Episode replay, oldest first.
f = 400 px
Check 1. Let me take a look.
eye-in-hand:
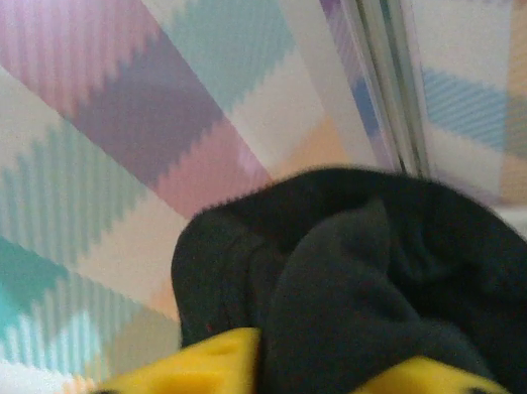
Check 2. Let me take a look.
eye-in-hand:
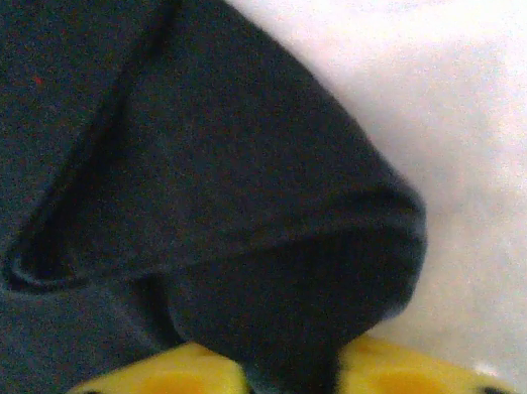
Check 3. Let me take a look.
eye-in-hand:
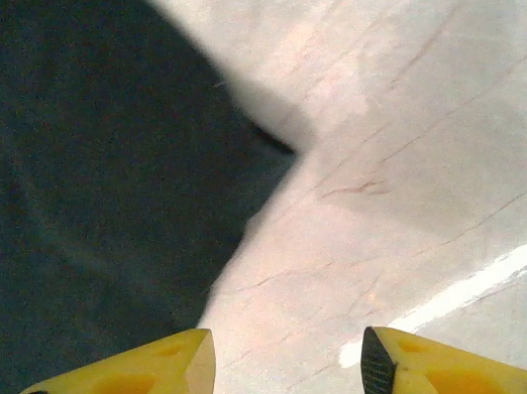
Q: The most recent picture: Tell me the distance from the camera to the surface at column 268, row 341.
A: It's about 6.3in away.
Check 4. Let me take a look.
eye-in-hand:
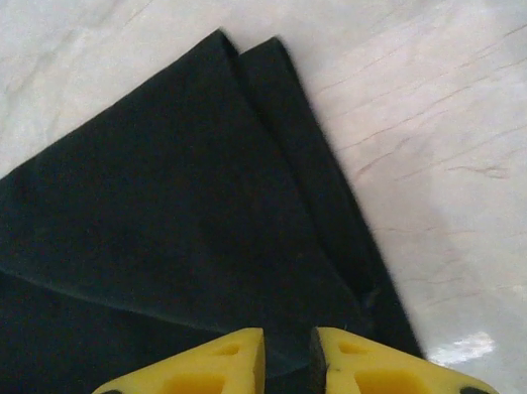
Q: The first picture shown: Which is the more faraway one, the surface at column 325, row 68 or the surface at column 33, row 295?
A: The surface at column 325, row 68 is the farther one.
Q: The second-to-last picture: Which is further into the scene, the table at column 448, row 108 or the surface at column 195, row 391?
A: It's the table at column 448, row 108.
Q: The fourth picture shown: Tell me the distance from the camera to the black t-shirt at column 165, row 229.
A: It's 7.3in away.
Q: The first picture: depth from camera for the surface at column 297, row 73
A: Estimated at 14.4in.
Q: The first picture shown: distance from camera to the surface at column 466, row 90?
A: Depth: 14.6in.
